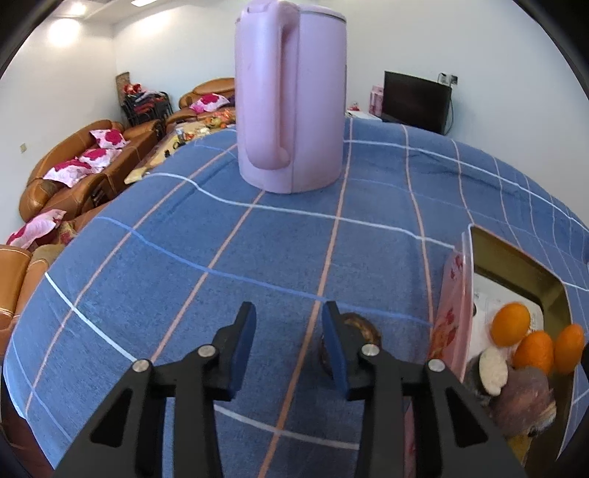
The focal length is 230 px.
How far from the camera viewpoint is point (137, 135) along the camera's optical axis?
2.15 metres

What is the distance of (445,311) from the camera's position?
12.4 cm

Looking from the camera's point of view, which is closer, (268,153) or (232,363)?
(232,363)

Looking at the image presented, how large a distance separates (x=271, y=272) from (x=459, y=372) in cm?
14.0

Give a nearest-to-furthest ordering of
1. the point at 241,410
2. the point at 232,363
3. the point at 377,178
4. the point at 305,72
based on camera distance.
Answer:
the point at 232,363 → the point at 241,410 → the point at 305,72 → the point at 377,178

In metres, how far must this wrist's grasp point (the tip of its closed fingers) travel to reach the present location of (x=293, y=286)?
0.03

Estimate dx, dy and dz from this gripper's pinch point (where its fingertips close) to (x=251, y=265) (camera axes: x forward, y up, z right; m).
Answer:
(0.043, 0.024, -0.028)

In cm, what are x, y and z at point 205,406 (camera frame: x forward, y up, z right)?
(5.0, -4.4, -2.4)

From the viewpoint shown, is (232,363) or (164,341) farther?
(164,341)

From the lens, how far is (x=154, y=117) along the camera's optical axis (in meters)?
2.53

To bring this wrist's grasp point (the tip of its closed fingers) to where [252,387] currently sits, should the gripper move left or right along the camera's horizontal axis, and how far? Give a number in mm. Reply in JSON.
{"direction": "left", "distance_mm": 20}

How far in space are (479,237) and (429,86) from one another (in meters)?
1.63

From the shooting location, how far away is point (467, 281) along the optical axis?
107mm

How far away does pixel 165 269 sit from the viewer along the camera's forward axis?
0.16 meters

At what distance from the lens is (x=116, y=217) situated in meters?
0.18

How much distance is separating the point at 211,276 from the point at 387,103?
2105mm

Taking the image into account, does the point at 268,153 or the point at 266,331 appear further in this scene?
the point at 268,153

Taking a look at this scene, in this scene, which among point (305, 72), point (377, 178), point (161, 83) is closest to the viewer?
point (305, 72)

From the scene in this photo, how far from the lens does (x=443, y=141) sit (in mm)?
263

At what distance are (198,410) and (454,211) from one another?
0.31m

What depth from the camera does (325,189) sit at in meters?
0.25

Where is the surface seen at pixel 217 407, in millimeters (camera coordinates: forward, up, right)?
(100, -88, -40)

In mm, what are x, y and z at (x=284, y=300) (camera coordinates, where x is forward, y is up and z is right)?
(150, -34, -3)

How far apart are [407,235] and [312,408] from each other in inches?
6.73

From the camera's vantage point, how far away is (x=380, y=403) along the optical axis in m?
0.05

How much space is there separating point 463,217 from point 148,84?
4380mm

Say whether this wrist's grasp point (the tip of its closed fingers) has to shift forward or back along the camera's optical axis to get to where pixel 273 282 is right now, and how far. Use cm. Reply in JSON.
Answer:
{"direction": "forward", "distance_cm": 3.1}
